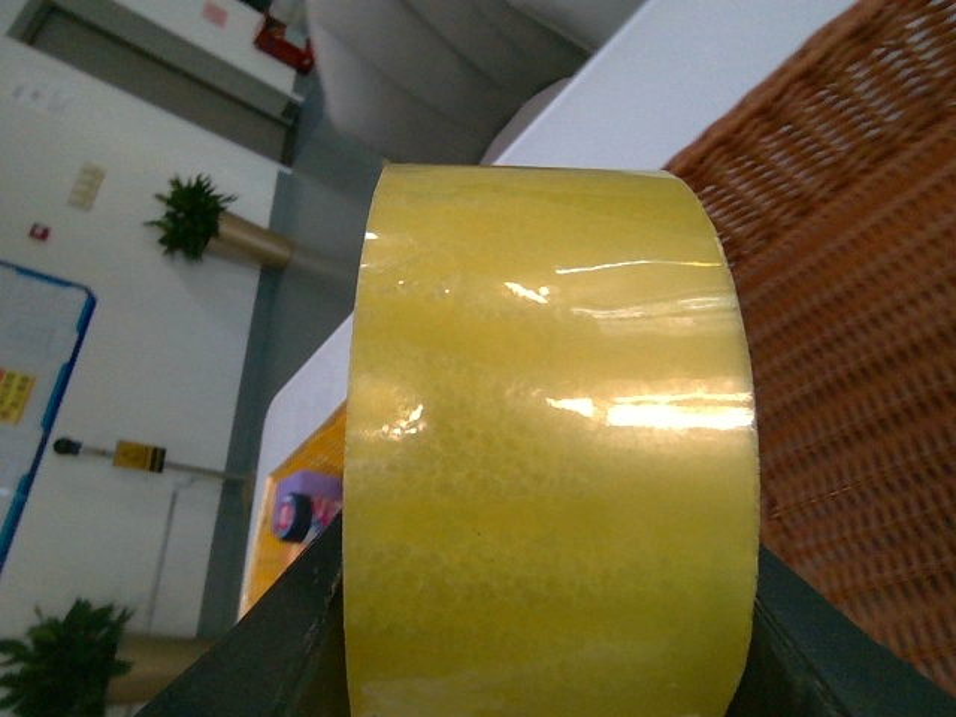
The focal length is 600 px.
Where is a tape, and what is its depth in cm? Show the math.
Pixel: (551, 450)
Opposite edges: (345, 441), (756, 441)
Size in pixels = 756 - 345 = 411 px
Real size ~ 4.8 cm
Distance = focal length * real size / size in pixels = 600 * 4.8 / 411 = 7.0 cm
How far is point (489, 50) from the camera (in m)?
1.104
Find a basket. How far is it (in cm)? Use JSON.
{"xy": [852, 299], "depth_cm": 27.5}
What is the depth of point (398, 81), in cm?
118.3
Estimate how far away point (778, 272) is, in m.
0.310
